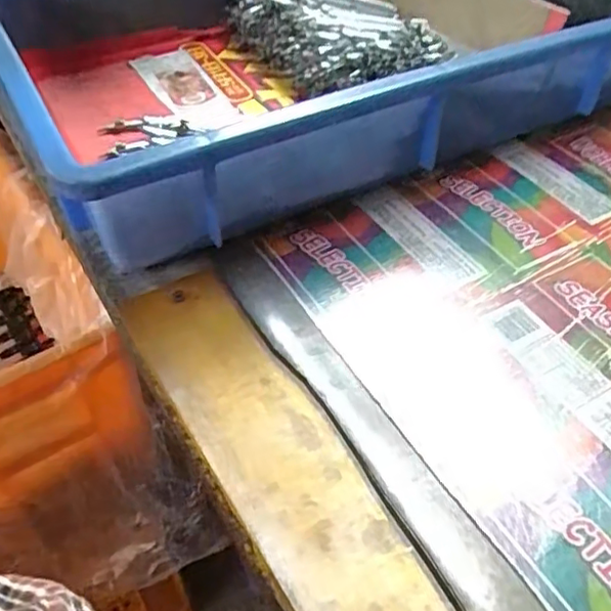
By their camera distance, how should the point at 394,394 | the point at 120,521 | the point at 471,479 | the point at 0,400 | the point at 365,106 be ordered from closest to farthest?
1. the point at 471,479
2. the point at 394,394
3. the point at 365,106
4. the point at 0,400
5. the point at 120,521

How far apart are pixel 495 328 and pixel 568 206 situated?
119 mm

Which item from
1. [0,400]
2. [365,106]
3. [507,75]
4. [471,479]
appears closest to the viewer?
[471,479]

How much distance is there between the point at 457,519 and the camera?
0.252 m

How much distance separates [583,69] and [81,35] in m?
0.376

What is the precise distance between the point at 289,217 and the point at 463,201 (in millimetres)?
109

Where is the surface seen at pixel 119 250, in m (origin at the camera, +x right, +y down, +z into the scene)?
(-0.100, -0.030, 0.342)

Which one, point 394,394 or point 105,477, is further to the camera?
point 105,477

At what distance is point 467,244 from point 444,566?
192 millimetres

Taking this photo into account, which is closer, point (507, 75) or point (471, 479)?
point (471, 479)

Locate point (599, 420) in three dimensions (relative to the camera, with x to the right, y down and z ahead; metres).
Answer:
(0.135, 0.053, 0.286)

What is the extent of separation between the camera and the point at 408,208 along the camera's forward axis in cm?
38.6

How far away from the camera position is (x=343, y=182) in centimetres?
38.1

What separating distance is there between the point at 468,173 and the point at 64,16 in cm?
31.2

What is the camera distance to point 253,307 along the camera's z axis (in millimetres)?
331

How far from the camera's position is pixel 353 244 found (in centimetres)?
36.5

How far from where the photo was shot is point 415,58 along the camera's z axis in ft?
1.248

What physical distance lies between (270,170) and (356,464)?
161 millimetres

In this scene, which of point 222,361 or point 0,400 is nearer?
point 222,361

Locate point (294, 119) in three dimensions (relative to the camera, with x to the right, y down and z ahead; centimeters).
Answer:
(-0.6, -9.5, 32.2)

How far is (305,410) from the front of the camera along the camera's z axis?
291mm

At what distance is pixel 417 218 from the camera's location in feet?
1.247

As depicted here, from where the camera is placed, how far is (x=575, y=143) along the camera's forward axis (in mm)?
433
